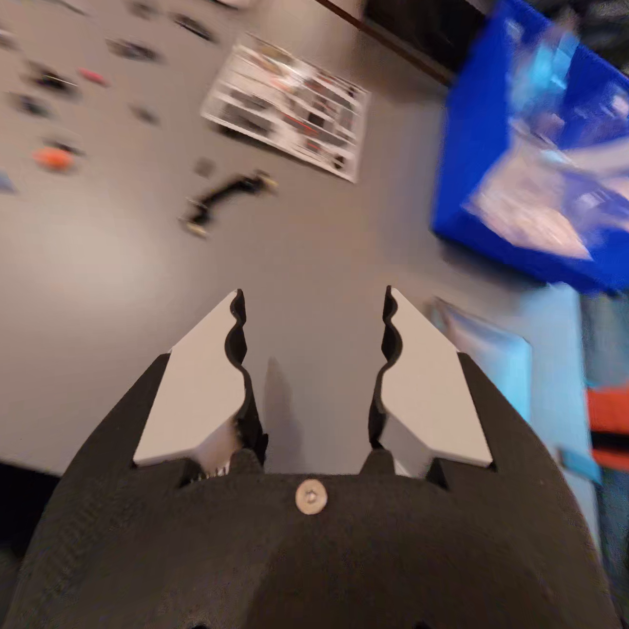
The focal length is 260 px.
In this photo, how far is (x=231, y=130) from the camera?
0.254 m

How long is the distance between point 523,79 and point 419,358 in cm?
42.8

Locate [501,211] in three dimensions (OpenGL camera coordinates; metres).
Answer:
(0.175, 0.096, -0.246)

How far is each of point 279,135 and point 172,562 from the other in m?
0.309

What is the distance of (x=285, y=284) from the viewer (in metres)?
0.222

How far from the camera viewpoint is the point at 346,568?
0.135 feet

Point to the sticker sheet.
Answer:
(289, 105)

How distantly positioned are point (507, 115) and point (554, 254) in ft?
0.450

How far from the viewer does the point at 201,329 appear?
99mm

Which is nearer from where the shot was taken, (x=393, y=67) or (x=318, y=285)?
(x=318, y=285)

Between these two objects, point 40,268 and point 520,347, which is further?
point 520,347

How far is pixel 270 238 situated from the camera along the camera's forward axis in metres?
0.232

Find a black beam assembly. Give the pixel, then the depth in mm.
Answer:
[221,193], 222 mm

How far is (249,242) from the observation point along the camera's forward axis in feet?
0.735

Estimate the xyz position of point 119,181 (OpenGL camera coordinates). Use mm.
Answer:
(-152, 104, -206)

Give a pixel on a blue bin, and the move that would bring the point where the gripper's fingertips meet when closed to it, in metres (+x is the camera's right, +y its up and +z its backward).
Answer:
(531, 163), offset (0.219, 0.138, -0.114)

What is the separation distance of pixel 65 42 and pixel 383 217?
32.2cm

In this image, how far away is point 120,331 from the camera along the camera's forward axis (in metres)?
0.176

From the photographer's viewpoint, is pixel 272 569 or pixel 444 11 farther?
pixel 444 11

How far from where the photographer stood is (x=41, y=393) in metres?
0.154
